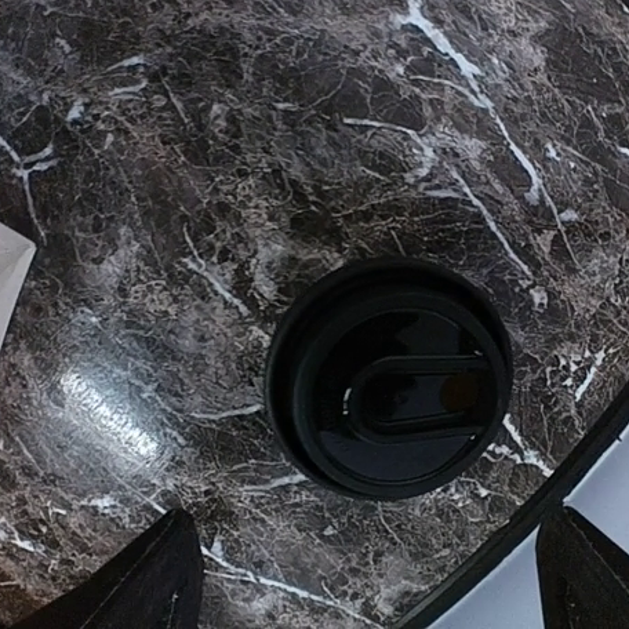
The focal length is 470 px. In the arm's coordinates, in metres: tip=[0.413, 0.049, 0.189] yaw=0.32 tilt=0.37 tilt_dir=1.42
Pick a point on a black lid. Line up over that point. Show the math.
Black lid: pixel (389, 370)
Where the gripper would land: (342, 441)
Offset right in the image ≈ 0.015 m
Offset up in the image ≈ 0.023 m
Image right, in the arm's axes = (cos(yaw), sin(yaw)) = (cos(0.32), sin(0.32)) = (0.949, 0.315)
Image up, in the arm's axes = (-sin(yaw), cos(yaw)) = (-0.315, 0.949)
Move = offset right × image right + offset up × image up = 0.015 × (0.949, 0.315) + 0.023 × (-0.315, 0.949) = (0.007, 0.027) m
New position = tip + move = (0.413, 0.049) + (0.007, 0.027) = (0.420, 0.076) m
Distance to move = √(0.007² + 0.027²) = 0.028 m
Lined up to begin with (within 0.02 m)? 0.028 ≥ 0.02, so no
